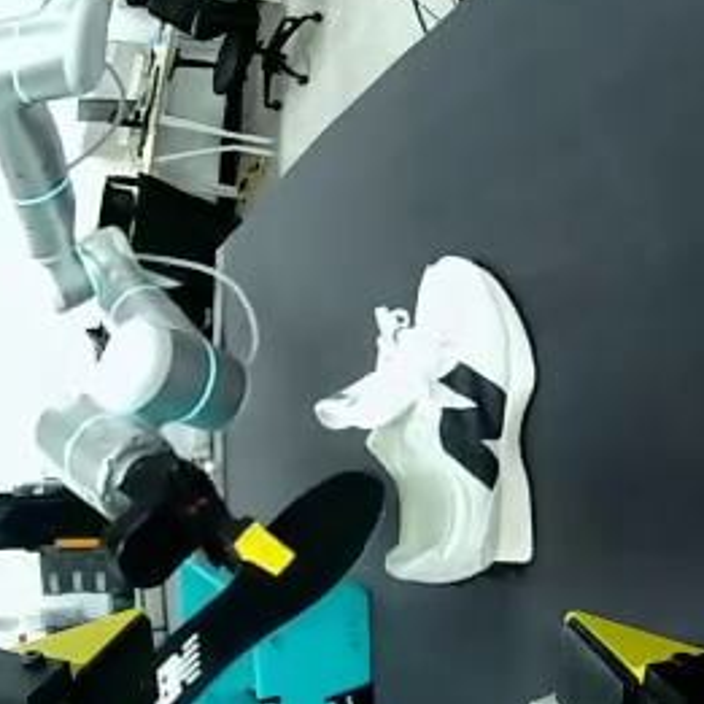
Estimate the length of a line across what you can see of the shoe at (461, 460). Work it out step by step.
Real size: about 24.5 cm
Opposite edges: (392, 312), (508, 561)
Size in pixels = sqrt((508 - 392)^2 + (561 - 312)^2) = 275 px
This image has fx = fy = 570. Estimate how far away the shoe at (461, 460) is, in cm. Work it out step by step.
Depth = focal length * real size / size in pixels = 570 * 24.5 / 275 = 50.8 cm
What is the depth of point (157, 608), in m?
3.333
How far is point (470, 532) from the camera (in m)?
0.443
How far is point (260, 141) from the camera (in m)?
3.173
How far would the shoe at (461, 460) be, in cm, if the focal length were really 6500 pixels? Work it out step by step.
Depth = focal length * real size / size in pixels = 6500 * 24.5 / 275 = 579.1 cm
